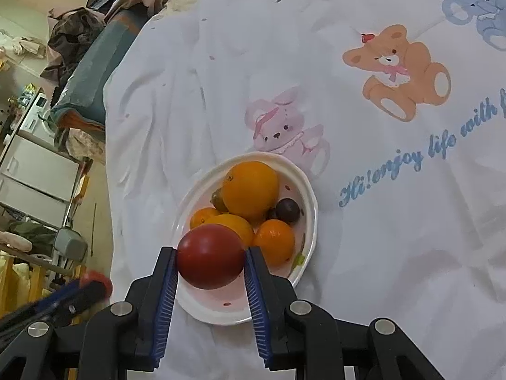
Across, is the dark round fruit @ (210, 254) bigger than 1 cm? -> Yes.
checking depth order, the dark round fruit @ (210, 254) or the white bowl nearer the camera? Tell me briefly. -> The closer one is the dark round fruit.
